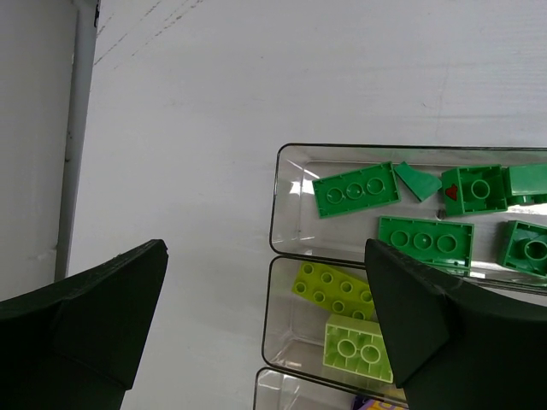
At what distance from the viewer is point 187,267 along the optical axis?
0.327m

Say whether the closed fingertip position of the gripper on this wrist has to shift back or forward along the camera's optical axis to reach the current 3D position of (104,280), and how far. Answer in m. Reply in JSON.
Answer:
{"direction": "back", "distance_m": 0.050}

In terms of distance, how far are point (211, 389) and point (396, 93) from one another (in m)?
0.308

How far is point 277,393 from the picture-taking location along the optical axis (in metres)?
0.288

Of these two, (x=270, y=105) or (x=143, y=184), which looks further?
(x=143, y=184)

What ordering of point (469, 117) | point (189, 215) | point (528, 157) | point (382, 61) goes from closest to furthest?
point (528, 157) → point (469, 117) → point (382, 61) → point (189, 215)

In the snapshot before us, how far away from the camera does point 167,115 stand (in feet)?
1.131

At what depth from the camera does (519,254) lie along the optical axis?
21.4 centimetres

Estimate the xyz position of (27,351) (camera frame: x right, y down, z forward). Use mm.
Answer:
(-52, 30, 69)

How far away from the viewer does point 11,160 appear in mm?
414

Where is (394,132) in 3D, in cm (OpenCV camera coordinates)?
(9.3, -6.0, 26.2)

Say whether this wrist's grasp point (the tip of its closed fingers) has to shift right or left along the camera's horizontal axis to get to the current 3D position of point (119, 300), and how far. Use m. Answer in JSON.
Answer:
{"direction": "left", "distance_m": 0.045}

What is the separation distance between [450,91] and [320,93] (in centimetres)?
10.1

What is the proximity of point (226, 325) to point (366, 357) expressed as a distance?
138 millimetres

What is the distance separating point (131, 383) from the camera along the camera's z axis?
117 millimetres

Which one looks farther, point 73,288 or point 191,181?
point 191,181

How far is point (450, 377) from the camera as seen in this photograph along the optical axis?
0.077 m

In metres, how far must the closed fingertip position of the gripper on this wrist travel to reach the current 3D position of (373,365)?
0.135

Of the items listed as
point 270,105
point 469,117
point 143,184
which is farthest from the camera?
point 143,184

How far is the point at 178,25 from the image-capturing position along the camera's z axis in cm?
34.5

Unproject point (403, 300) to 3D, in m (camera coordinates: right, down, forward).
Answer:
(0.040, 0.028, 0.105)

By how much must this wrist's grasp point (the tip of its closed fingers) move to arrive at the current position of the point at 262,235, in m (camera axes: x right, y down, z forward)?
(-0.006, 0.007, 0.151)

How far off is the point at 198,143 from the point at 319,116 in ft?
0.400

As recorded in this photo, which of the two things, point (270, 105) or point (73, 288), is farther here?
point (270, 105)

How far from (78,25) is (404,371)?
605 mm

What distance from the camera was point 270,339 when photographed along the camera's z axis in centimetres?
24.2

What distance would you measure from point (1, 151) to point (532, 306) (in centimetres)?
51.8
